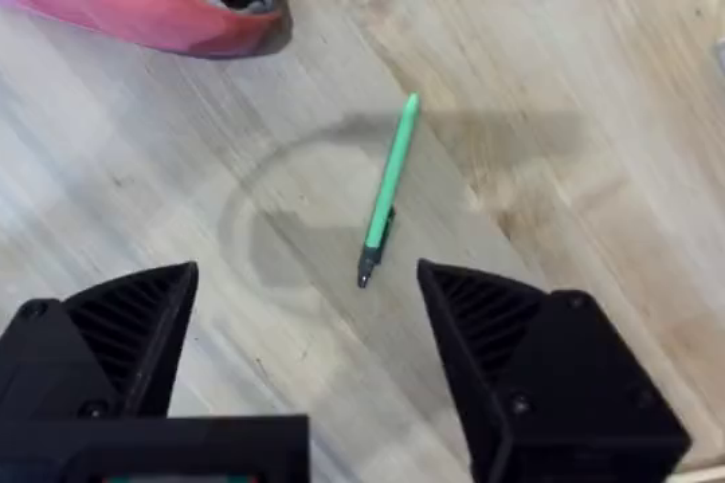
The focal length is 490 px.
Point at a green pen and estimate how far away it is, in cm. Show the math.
Pixel: (387, 188)
Edge pixels: (362, 288), (416, 93)
Apparent span = √((416 - 362)² + (288 - 93)²) = 202 px
True span ≈ 14.7 cm
Depth = focal length · true span / apparent span = 490 · 14.7 / 202 = 35.7 cm
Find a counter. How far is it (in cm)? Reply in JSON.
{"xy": [67, 160], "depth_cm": 37.9}
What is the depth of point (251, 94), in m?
0.35
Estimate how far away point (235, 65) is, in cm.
35.0
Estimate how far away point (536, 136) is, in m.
0.34
